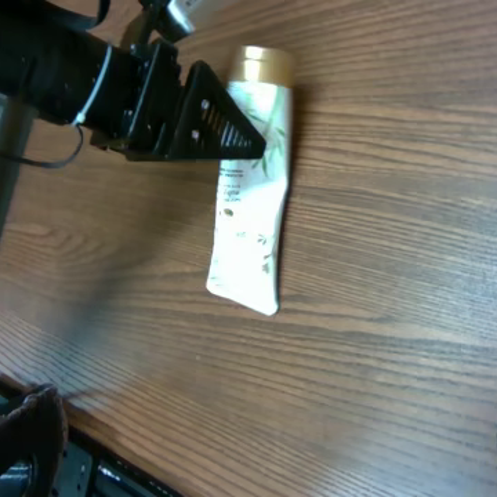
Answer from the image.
Query: What's the forward offset of the white tube seen at (251,184) from the fingertips along the tool axis (millimeters)?
Result: Close to 286 mm.
Query: Can you see if the white tube seen at (251,184) is left of the fingertips? Yes or no?
Result: Yes
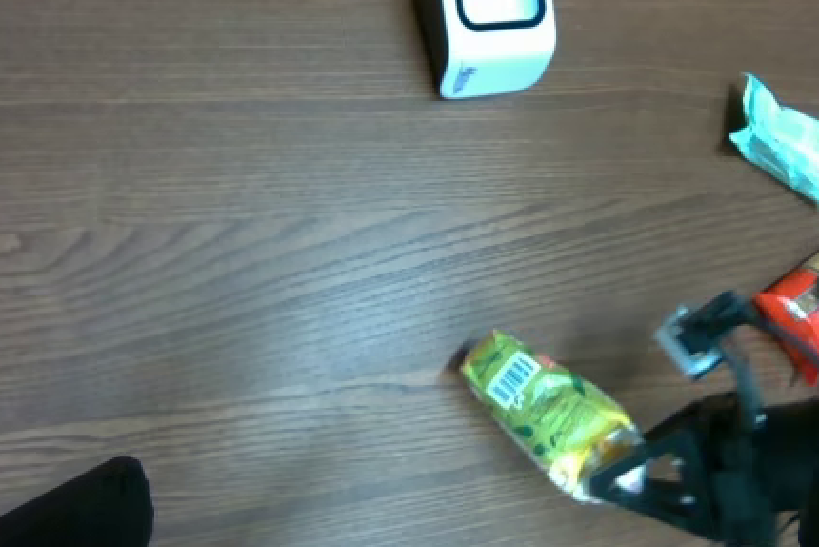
Query: What's the forward offset of the barcode seen at (520,368) from the fingertips along the tool axis (millimeters)?
Result: Close to 268 mm.
Query: Can you see if the barcode seen at (520,368) is left of the fingertips? Yes or no?
Result: No
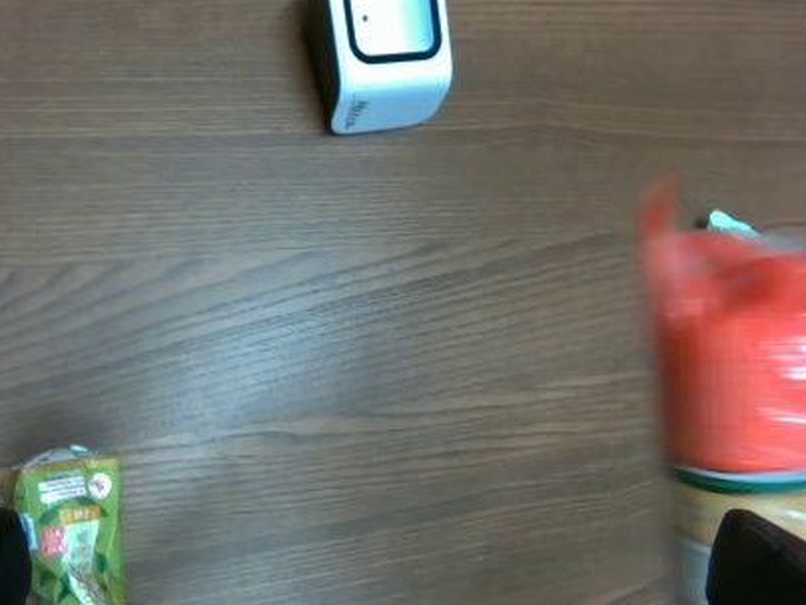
Query: What's the forward offset of the packet seen at (64,486) from the fingertips along the tool axis (millimeters)?
Result: Close to 206 mm.
Query: Can you see if the packet seen at (64,486) is left of the fingertips? Yes or no?
Result: Yes
